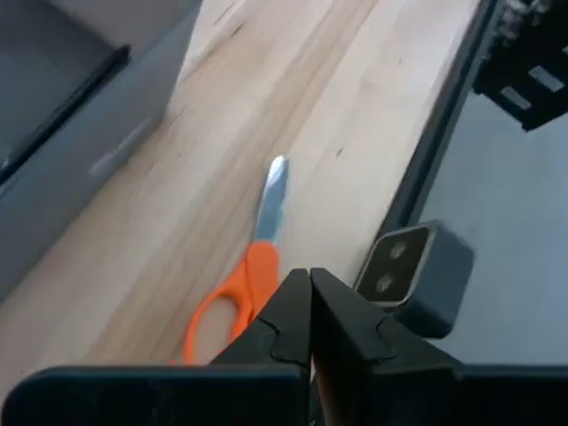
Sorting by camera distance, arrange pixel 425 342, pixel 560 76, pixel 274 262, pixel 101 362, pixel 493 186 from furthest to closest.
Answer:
pixel 493 186, pixel 560 76, pixel 274 262, pixel 101 362, pixel 425 342

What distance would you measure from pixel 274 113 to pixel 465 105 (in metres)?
0.15

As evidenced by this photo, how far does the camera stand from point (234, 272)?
0.621 feet

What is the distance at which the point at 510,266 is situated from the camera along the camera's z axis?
1.21 m

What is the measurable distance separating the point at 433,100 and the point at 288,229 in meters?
0.15

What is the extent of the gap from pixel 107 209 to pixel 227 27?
127 mm

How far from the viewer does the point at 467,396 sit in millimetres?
35

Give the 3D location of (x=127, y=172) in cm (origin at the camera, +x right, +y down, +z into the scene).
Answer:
(-7.6, -2.0, 18.5)

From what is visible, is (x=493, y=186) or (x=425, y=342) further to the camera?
(x=493, y=186)

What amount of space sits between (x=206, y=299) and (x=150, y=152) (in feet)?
0.26

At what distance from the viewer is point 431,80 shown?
270mm

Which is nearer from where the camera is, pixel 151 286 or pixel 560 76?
pixel 151 286

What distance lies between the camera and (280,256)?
20.0 cm

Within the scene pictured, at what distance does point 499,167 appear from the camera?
1294 millimetres

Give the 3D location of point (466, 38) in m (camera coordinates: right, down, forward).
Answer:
(0.137, -0.131, 0.290)

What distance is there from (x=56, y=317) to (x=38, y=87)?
110 mm

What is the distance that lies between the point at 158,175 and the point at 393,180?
0.14m

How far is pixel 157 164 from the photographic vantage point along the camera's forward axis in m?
0.19

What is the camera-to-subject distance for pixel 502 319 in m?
1.14

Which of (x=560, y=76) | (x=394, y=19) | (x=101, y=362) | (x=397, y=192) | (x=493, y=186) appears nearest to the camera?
(x=101, y=362)

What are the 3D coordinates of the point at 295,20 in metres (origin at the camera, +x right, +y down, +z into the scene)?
(0.007, -0.122, 0.244)

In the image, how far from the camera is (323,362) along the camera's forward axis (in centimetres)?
8.4

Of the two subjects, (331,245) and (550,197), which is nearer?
(331,245)
